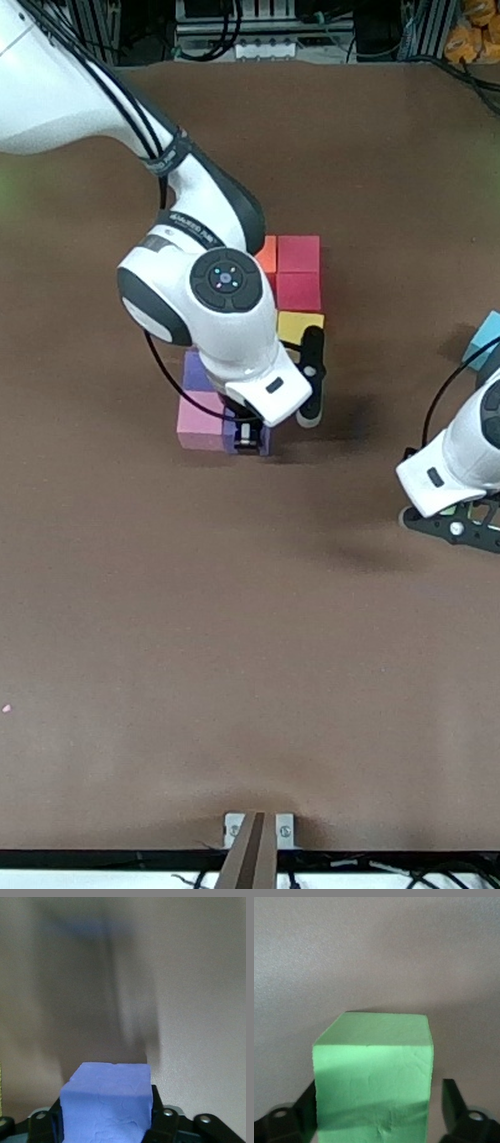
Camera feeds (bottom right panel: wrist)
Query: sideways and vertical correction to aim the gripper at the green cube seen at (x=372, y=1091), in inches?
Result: left by 0.1, then up by 0.8
